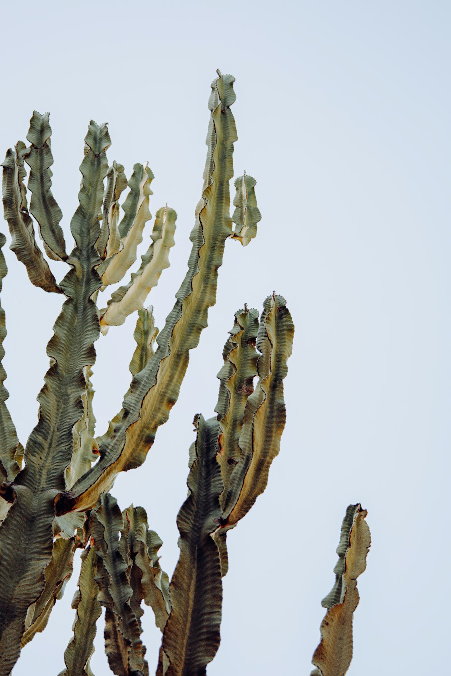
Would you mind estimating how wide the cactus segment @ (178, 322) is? 0.08 m
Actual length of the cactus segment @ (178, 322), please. 0.95 m
